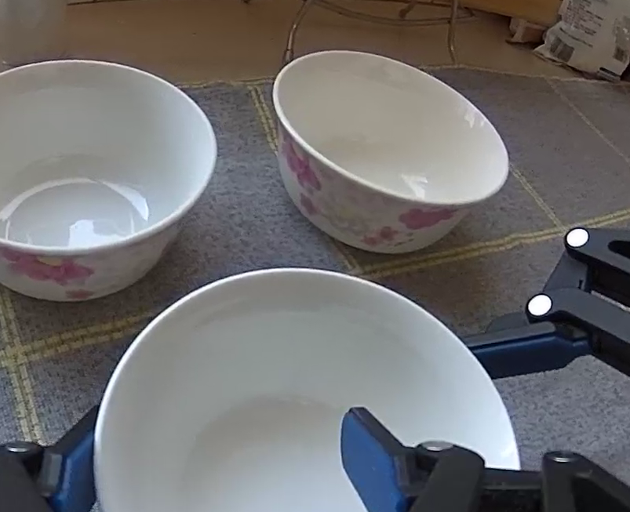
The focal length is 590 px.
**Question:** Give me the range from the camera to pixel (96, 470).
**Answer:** Approximately 116 mm.

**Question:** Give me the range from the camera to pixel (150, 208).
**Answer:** Approximately 238 mm.

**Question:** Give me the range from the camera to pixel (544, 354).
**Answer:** Approximately 164 mm.

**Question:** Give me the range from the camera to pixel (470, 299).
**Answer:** Approximately 270 mm.

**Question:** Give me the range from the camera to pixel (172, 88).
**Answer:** Approximately 228 mm.

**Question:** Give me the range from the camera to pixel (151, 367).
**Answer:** Approximately 146 mm.

